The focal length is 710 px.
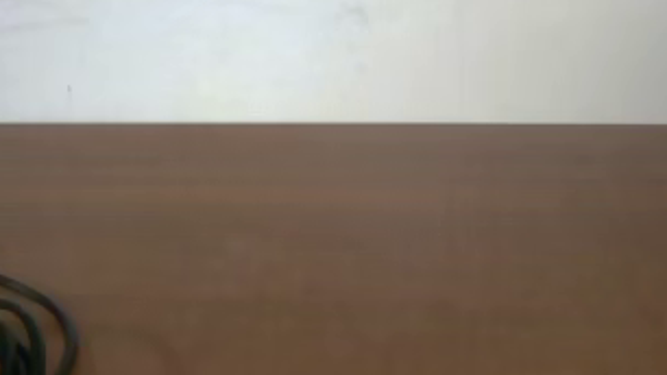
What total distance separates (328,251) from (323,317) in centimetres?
6.8

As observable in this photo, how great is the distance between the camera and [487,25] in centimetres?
58.4

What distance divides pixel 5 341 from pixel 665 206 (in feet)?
1.362

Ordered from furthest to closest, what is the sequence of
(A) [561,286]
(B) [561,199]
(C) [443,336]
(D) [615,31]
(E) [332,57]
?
(E) [332,57] > (D) [615,31] > (B) [561,199] > (A) [561,286] > (C) [443,336]

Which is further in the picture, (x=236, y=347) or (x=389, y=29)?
(x=389, y=29)

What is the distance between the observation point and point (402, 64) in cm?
61.4

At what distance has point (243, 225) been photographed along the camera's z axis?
19.64 inches

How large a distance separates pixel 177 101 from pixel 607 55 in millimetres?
382

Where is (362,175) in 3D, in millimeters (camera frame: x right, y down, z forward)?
(24, -9, 552)

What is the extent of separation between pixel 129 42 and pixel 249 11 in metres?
0.113

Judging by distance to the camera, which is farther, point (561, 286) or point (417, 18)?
point (417, 18)

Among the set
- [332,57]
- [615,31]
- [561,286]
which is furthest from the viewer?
[332,57]

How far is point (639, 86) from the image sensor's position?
58.2 centimetres

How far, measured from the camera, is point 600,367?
1.118ft

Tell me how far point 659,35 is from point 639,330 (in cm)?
30.2

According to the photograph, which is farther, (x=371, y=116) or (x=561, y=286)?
(x=371, y=116)

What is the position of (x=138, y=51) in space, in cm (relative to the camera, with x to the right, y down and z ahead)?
(-16.7, -11.9, 65.2)

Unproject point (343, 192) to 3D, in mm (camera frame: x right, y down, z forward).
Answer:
(9, 4, 529)

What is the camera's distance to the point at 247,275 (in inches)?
17.56

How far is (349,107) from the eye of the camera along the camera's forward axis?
0.641 m

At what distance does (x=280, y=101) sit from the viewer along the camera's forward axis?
650 millimetres

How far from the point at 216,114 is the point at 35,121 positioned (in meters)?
0.173

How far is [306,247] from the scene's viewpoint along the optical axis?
18.44 inches
